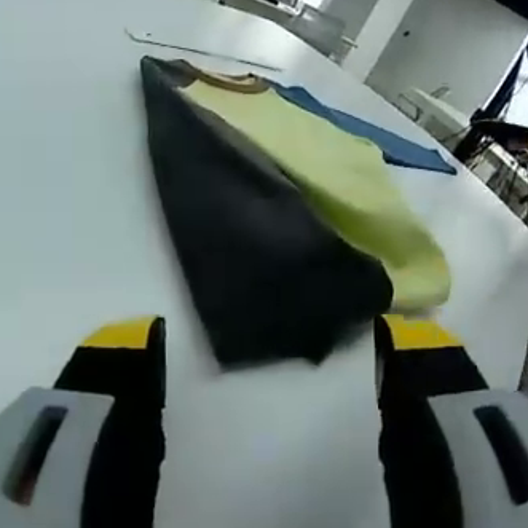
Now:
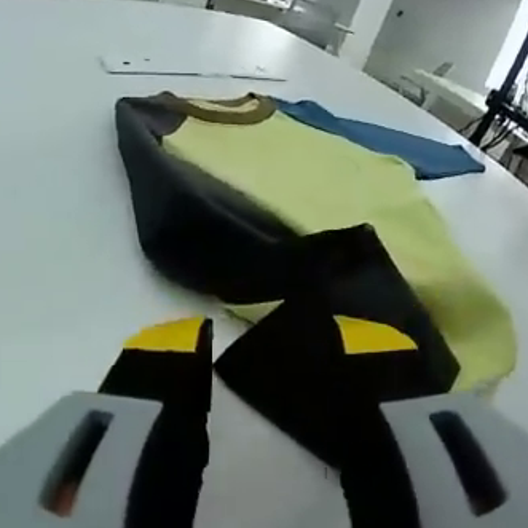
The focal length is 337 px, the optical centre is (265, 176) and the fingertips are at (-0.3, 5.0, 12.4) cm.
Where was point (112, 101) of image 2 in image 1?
[137, 60]
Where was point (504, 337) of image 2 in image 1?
[438, 269]
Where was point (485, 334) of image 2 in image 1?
[419, 264]
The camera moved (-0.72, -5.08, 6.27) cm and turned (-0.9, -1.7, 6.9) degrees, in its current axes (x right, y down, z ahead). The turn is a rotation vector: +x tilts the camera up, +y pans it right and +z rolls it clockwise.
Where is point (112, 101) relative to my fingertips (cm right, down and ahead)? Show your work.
Same point in image 1: (137, 60)
Lens distortion: too large to triangulate
Depth ≈ 29.4 cm
Right of the camera ≈ -14.7 cm
Down from the camera ≈ -7.2 cm
Offset = (right, down, depth) − fingertips = (-14.7, -7.2, 29.4) − (-0.3, 5.0, 12.4) = (-14.4, -12.2, 17.0) cm
Between the fingers? no
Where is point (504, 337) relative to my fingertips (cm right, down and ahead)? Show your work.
Same point in image 1: (438, 269)
Lens distortion: too large to triangulate
Depth ≈ 15.3 cm
Right of the camera ≈ 15.0 cm
Down from the camera ≈ 10.1 cm
Offset = (right, down, depth) − fingertips = (15.0, 10.1, 15.3) − (-0.3, 5.0, 12.4) = (15.3, 5.1, 2.9) cm
Between the fingers? no
